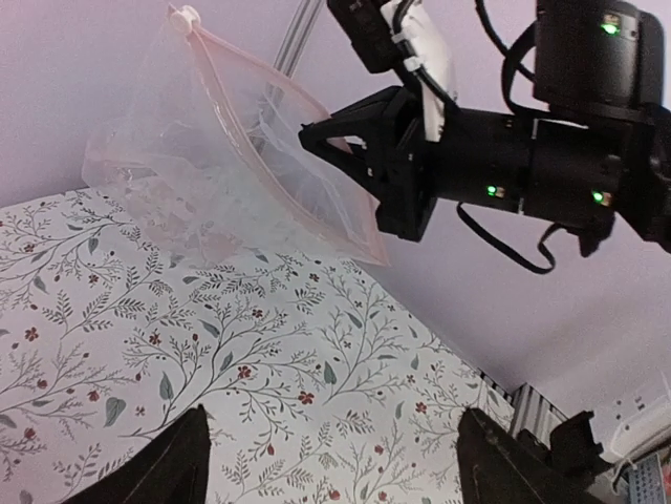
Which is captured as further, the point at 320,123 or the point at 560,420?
the point at 560,420

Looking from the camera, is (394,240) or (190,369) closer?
(190,369)

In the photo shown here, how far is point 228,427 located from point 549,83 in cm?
37.7

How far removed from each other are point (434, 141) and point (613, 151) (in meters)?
0.098

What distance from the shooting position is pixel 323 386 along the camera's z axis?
0.402m

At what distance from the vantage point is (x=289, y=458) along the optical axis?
0.316 m

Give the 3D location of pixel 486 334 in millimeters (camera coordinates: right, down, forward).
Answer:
(276, 154, 587)

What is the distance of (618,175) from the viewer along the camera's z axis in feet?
0.457

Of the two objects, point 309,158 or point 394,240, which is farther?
point 394,240

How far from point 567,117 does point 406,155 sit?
0.086 meters

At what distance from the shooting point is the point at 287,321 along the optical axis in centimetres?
45.8

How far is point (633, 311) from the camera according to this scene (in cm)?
43.1

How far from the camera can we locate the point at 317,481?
0.307 metres

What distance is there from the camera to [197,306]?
0.413m

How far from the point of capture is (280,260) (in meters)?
0.542

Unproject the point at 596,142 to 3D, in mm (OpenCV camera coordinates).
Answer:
(136, -54, 145)

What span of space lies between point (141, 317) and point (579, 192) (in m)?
0.418

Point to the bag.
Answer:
[225,173]
